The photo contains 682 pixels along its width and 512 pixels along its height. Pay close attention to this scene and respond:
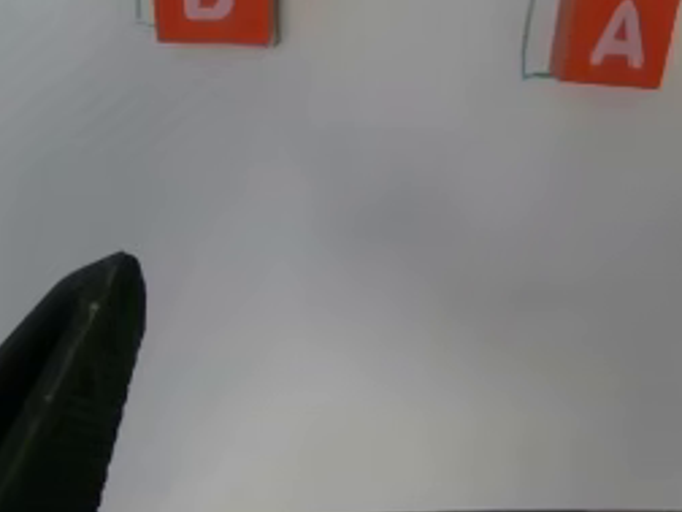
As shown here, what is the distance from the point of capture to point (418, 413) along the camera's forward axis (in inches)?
12.17

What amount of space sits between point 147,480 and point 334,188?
0.130 metres

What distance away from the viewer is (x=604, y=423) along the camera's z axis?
1.028 feet

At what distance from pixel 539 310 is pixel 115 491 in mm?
166

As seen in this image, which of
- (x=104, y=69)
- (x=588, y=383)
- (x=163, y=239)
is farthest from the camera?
(x=588, y=383)

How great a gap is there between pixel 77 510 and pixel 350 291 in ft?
0.636

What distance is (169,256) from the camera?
0.926 ft

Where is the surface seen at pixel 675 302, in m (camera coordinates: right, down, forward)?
(0.115, 0.016, 0.294)

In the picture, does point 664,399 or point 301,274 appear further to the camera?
point 664,399

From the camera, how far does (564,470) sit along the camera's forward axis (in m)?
0.321

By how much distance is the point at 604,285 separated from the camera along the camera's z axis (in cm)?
29.1

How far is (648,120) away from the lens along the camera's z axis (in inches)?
10.54

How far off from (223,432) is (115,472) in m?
0.043

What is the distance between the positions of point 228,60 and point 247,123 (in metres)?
0.019

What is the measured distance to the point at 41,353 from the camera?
10.2cm

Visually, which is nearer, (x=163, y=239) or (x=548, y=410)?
(x=163, y=239)

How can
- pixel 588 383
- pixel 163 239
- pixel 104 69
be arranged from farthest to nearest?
pixel 588 383 → pixel 163 239 → pixel 104 69

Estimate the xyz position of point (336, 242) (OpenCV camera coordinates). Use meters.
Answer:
(-0.001, -0.004, 0.282)

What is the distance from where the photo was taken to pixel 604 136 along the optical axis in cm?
26.9

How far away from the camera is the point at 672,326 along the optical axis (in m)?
0.298

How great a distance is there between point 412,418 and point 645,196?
11.1cm

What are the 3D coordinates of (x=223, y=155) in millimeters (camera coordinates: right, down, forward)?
(-35, -30, 270)

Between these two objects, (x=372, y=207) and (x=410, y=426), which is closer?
(x=372, y=207)
